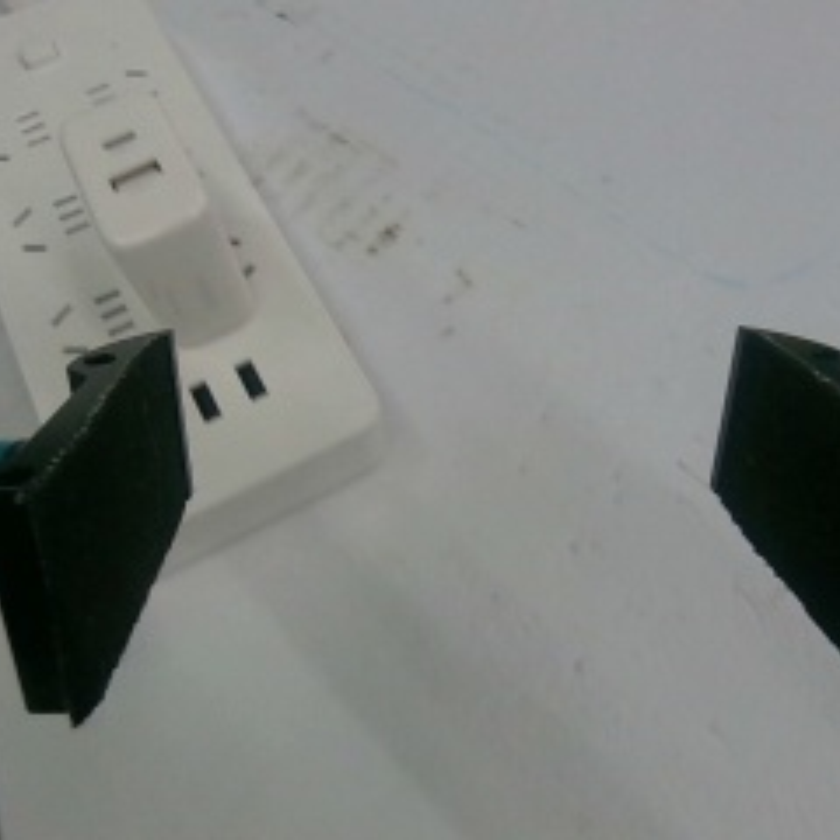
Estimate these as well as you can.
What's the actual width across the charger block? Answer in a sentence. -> In reality, the charger block is 2.5 centimeters wide.
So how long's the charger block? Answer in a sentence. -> At full length, the charger block measures close to 6.5 centimeters.
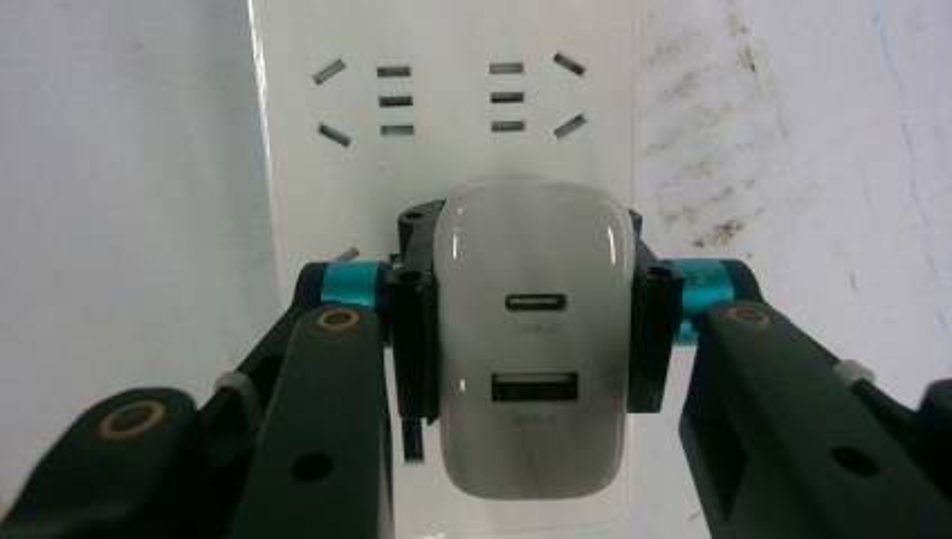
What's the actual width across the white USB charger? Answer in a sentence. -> In reality, the white USB charger is 3.3 centimeters wide.
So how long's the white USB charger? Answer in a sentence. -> At full length, the white USB charger measures close to 5.7 centimeters.
